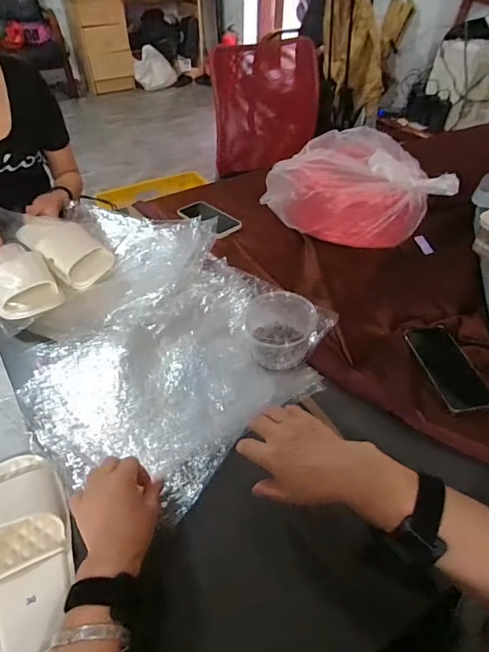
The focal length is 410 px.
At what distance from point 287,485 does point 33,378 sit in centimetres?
45.1

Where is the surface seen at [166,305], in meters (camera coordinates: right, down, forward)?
(-0.137, -0.035, 0.718)

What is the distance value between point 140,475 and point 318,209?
0.672 metres

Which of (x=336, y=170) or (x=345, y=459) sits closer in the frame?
(x=345, y=459)

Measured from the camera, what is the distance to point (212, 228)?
0.844m

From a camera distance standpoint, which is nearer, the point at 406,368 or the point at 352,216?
the point at 406,368

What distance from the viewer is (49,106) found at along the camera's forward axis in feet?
3.511

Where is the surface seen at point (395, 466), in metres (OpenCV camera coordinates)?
(0.135, 0.126, 0.367)

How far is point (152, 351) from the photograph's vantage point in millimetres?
676

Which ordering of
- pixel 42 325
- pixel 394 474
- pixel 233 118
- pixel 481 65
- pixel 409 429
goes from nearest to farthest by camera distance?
1. pixel 394 474
2. pixel 409 429
3. pixel 42 325
4. pixel 233 118
5. pixel 481 65

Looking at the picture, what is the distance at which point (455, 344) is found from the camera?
0.696 meters

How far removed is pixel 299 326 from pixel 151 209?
579 millimetres

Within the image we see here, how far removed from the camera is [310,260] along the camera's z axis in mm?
872

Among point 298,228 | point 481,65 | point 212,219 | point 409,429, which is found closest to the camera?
point 409,429

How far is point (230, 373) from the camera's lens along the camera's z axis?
0.652 metres

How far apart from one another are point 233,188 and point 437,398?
776 millimetres

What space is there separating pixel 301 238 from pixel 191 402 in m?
0.509

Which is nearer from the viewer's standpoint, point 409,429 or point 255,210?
point 409,429

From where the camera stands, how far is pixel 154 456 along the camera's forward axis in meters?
0.518

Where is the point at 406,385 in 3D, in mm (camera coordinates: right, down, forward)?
(242, 89, 618)

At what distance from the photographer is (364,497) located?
0.358m

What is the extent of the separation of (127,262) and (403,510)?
687mm

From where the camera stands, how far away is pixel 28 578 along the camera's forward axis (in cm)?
43.3
